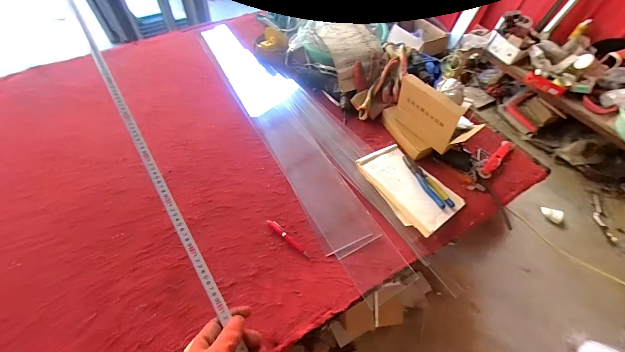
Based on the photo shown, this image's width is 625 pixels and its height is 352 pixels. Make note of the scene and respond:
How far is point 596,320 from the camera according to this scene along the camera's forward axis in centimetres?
150.8

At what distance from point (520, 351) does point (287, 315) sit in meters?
1.251

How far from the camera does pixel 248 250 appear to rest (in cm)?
68.0

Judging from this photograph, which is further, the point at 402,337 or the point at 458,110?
the point at 402,337

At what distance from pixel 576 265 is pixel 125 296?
212.1cm

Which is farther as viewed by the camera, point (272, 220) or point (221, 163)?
point (221, 163)

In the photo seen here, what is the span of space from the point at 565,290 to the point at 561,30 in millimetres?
1760

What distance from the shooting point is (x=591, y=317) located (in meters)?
1.515

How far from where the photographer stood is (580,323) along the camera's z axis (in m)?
1.517

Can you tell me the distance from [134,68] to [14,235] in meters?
0.676

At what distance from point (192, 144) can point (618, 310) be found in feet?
7.150

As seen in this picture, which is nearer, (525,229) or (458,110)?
(458,110)

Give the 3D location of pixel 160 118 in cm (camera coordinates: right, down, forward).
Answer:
(-49.6, -18.8, 94.0)

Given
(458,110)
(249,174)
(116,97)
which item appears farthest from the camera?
(249,174)

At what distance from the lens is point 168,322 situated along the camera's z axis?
23.06 inches

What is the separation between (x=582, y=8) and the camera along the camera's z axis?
194.0 centimetres

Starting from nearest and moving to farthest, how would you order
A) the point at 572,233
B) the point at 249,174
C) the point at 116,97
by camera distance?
the point at 116,97 → the point at 249,174 → the point at 572,233

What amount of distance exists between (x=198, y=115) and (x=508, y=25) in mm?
2161

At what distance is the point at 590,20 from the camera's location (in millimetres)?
1892

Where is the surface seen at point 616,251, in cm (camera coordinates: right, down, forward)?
(165.1, 41.2, 156.9)

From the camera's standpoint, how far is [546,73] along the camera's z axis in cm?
182.3

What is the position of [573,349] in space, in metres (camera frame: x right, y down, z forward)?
(1.160, 0.769, 1.284)

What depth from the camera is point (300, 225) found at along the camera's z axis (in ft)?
2.381
